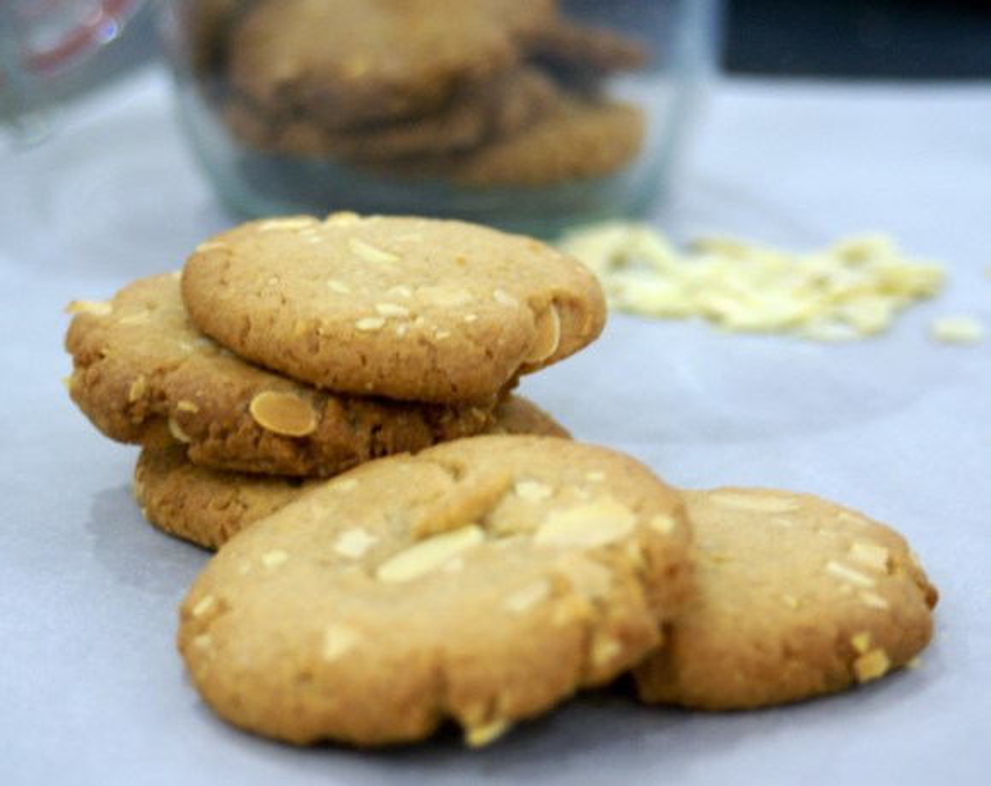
- the cookie at pixel (439, 595) estimated length: 6.8 centimeters
- the sliced almond at pixel (429, 554) length: 1.5 centimeters
- est. distance the cookie at pixel (439, 595) to the sliced almond at pixel (429, 554): 1.3 centimeters
